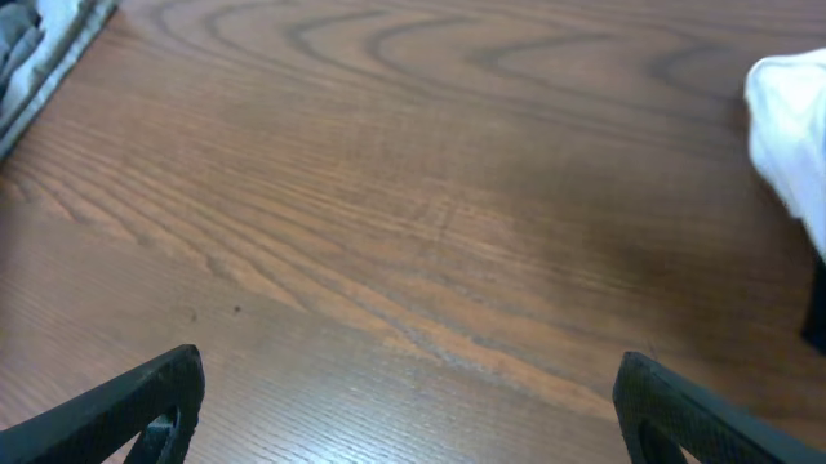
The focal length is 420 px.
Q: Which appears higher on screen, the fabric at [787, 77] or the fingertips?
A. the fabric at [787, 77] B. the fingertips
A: A
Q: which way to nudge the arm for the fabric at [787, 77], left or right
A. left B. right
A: B
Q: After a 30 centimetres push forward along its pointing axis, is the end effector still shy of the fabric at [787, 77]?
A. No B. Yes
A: A
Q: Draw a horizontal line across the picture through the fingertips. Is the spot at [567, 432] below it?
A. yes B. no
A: A
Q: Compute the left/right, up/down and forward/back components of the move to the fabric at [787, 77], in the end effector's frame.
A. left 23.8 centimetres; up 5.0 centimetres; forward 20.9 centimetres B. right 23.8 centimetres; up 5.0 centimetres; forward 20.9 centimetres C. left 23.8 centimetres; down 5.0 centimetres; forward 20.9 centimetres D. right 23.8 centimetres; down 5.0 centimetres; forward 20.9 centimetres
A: B
